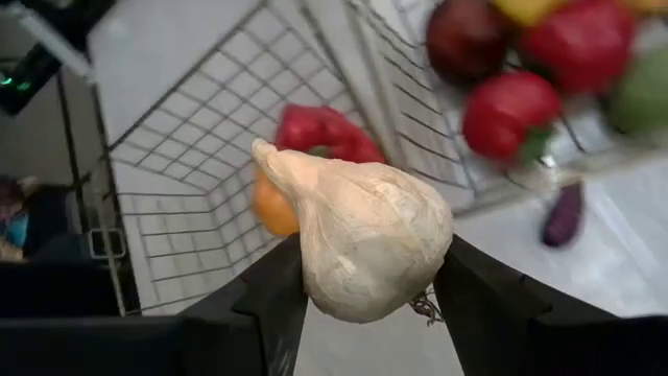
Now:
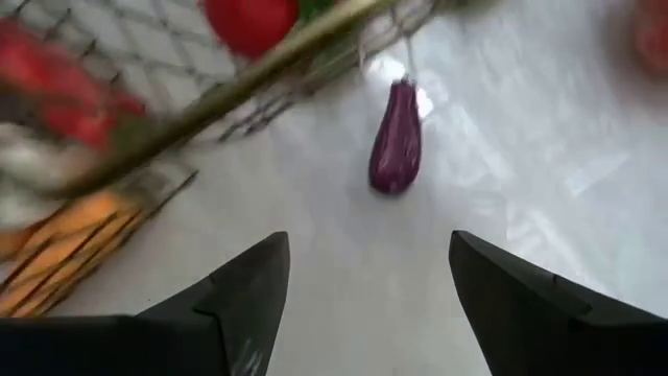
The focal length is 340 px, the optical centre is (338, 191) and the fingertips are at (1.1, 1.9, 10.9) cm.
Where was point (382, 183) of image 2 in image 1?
[550, 239]
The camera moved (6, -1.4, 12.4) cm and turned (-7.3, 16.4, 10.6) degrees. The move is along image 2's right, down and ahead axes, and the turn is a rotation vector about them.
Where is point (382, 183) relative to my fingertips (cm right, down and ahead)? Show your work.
Same point in image 1: (550, 239)
Lens distortion: small
Without the rotation = (550, 239) rotated by (7.3, -16.4, -10.6) degrees = (433, 166)
Parallax in x = 433 - 382 = 51 px
Pixels from centre = 433 - 338 = 95 px
Depth = (focal length × move right - pixels from centre × move ahead) / parallax = (340 × 6 - 95 × 12.4) / 51 = (2040 - 1178) / 51 = 862 / 51 = 16.9 cm
Right of the camera = (x - centre x) × depth / focal length = (382 - 338) × 16.9 / 340 = 2.2 cm
Down from the camera = (y - centre y) × depth / focal length = (183 - 191) × 16.9 / 340 = -0.4 cm
Offset = (right, down, depth) - fingertips = (2.2, -0.4, 16.9) - (1.1, 1.9, 10.9) = (1.1, -2.3, 6.0) cm
Would closing now pinch that exact spot? no
